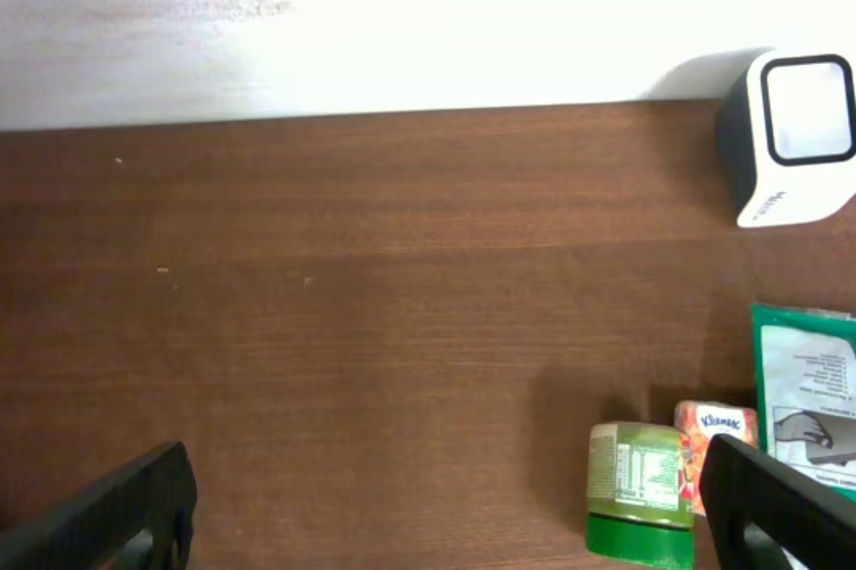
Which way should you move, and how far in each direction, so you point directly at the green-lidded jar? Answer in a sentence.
The lateral and vertical move bringing the gripper in line with the green-lidded jar is 116 mm to the right and 186 mm down.
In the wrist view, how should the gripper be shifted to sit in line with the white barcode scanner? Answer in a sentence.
In the plane at right angles to the fingers, the tool must move to align with the white barcode scanner by 265 mm to the right and 4 mm up.
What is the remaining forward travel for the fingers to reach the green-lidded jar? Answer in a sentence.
Counting only the direction the gripper points, the green-lidded jar is ahead of the jaw tips by 157 mm.
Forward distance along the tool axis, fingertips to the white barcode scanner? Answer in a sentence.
The approach-axis offset between the TCP and the white barcode scanner is 341 mm.
